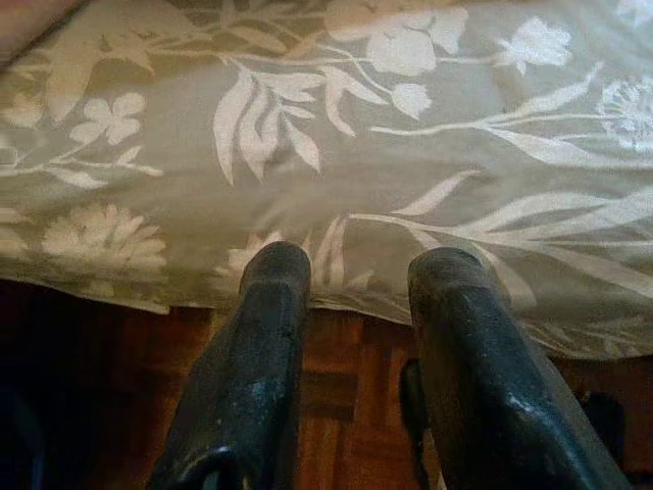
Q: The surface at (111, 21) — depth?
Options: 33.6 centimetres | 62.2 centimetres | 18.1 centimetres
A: 33.6 centimetres
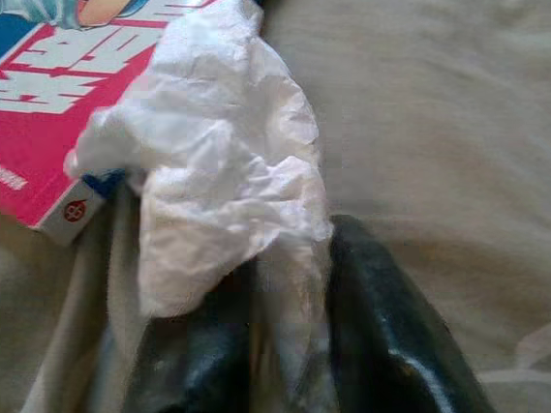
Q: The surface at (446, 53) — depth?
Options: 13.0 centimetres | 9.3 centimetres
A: 13.0 centimetres
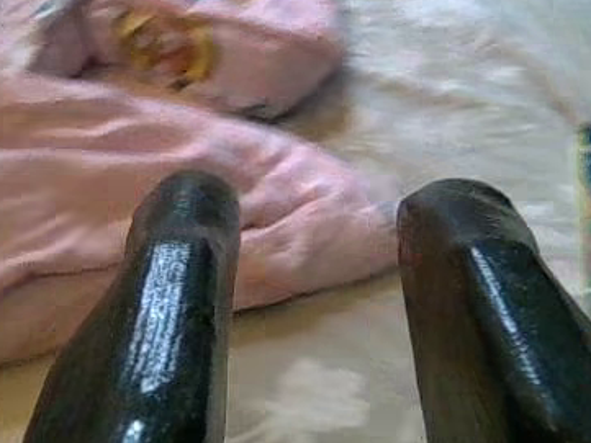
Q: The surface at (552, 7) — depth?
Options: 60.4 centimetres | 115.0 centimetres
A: 60.4 centimetres
